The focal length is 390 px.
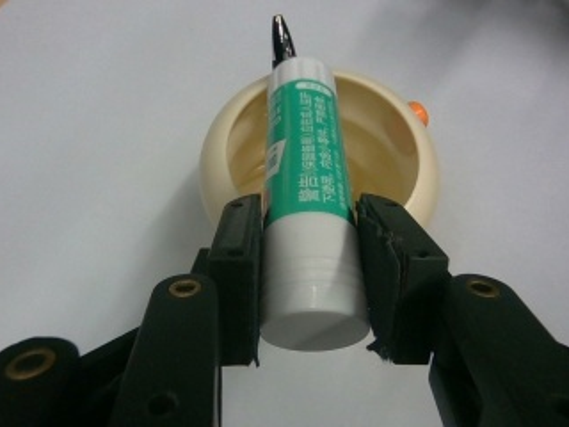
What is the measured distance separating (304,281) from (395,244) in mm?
21

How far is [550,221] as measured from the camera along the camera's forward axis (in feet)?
0.861

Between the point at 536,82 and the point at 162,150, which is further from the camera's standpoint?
the point at 536,82

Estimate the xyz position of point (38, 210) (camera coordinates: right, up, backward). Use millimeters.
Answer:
(-162, 2, -247)

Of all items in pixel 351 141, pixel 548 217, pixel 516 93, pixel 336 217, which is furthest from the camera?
pixel 516 93

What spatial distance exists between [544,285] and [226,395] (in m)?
0.207

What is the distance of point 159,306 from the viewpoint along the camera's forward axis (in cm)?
6.6

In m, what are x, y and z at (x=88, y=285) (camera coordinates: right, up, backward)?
(-0.120, -0.044, -0.231)

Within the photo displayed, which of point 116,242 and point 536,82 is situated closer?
point 116,242

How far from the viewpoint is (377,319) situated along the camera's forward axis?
8.5 centimetres

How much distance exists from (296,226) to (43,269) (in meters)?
0.209

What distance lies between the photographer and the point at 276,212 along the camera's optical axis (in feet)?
0.322

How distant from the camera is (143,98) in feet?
0.929

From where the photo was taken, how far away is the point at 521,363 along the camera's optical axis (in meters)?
0.055

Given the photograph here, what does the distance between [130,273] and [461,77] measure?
0.920 ft

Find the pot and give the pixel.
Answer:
(420, 168)

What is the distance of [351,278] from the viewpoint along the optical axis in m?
0.089

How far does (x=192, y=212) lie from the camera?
251 millimetres
